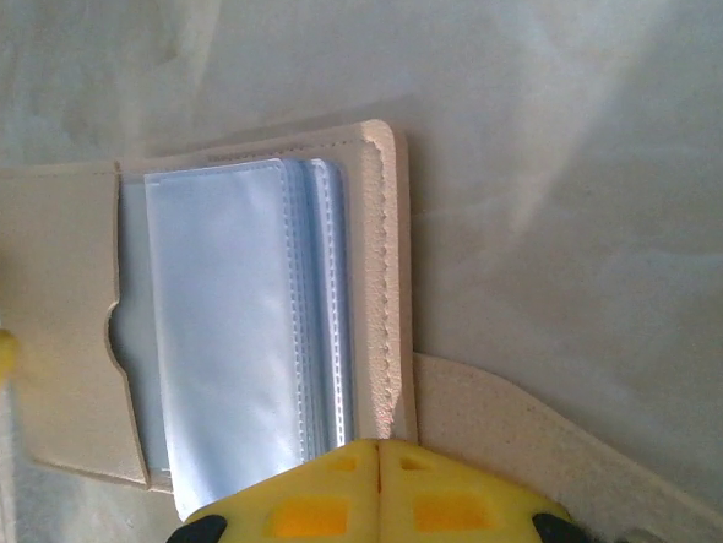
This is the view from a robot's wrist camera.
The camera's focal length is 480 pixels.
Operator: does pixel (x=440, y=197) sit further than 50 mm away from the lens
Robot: yes
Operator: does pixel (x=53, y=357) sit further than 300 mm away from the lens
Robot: no
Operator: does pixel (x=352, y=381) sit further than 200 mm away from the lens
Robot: no
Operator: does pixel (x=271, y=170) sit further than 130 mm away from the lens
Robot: no
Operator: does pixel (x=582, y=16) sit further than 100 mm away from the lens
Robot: no
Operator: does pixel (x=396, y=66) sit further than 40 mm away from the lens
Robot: yes
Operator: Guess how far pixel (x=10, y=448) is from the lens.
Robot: It's about 310 mm away.
